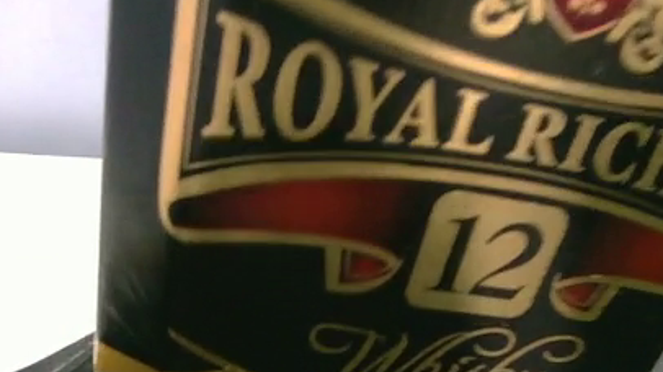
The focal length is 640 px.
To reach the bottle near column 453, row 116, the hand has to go right.
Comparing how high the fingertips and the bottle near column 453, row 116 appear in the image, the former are lower.
